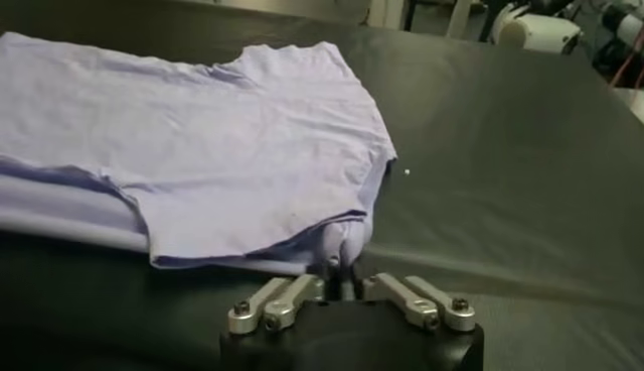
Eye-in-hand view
Say the depth of the spot at pixel (145, 117). In cm, please. A rough figure will do.
36 centimetres

Does the spot at pixel (575, 275) appear closer to the camera than the spot at pixel (525, 24) in this picture? Return a boolean.
True

Work out how far the spot at pixel (168, 122) is from the camera's viewpoint. In cm, please. A rough figure will do.
35 centimetres

Under 20 centimetres from the camera, the spot at pixel (42, 109)? Return a boolean.
False

How far away does the spot at pixel (407, 154) sit from the point where this was shot in cm? A rough figure will do.
37 centimetres

